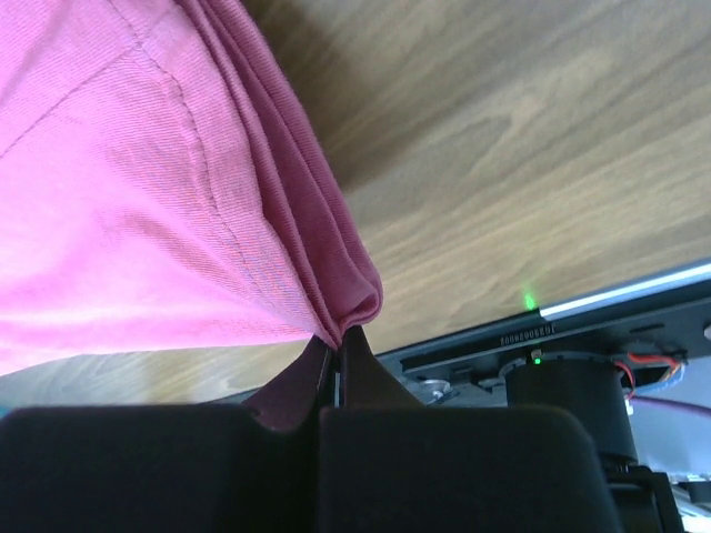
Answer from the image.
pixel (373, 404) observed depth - 77 mm
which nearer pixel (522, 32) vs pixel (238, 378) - Pixel (522, 32)
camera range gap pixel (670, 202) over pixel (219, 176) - 32 mm
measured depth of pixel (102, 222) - 168 mm
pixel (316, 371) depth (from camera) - 96 mm
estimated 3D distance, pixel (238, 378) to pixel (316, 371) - 307 mm
